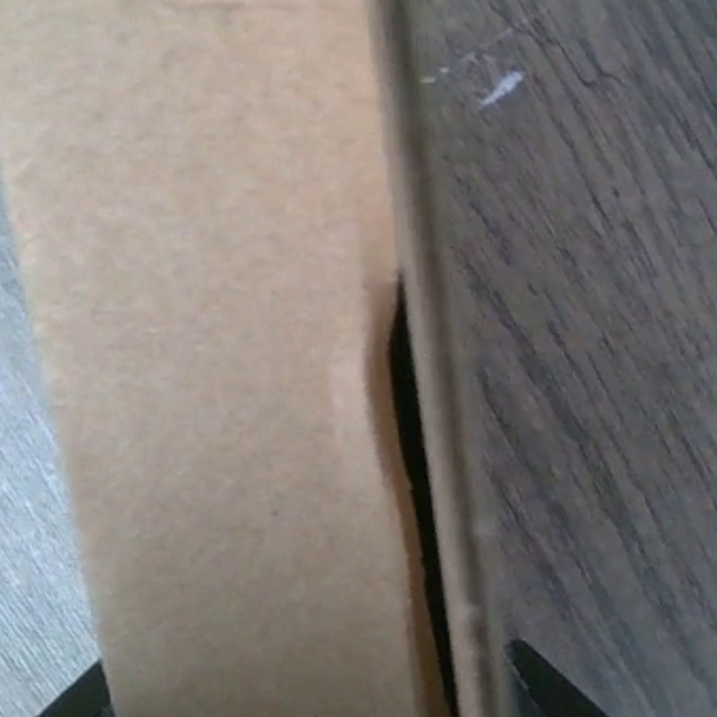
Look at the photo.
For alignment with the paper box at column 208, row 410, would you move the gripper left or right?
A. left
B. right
A. left

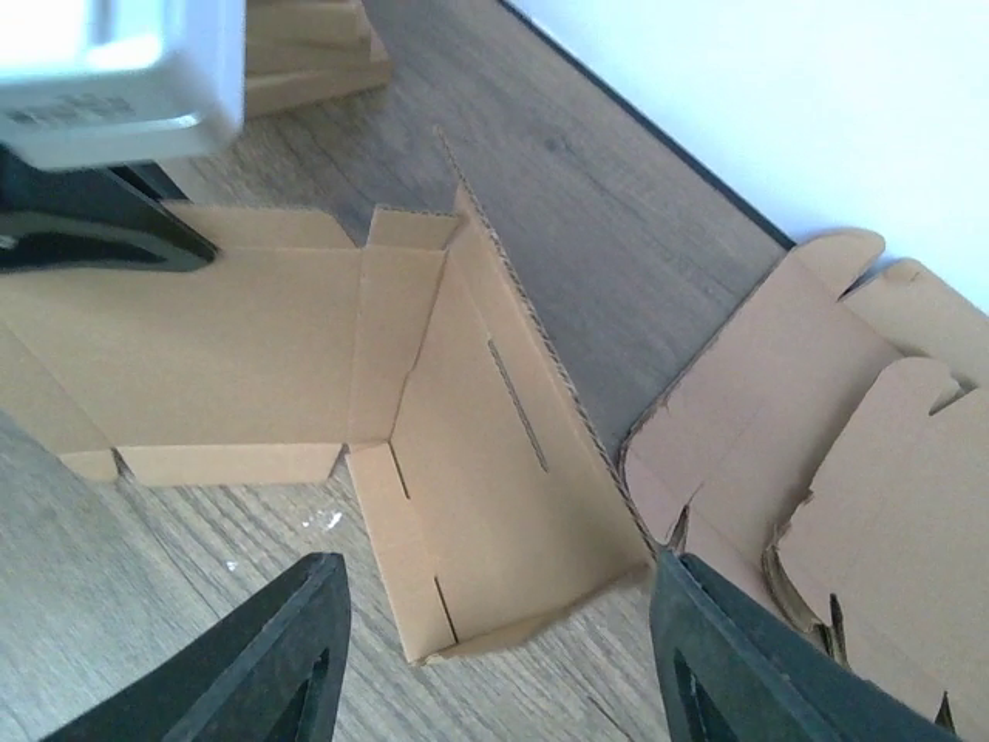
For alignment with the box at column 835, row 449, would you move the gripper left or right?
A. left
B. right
B. right

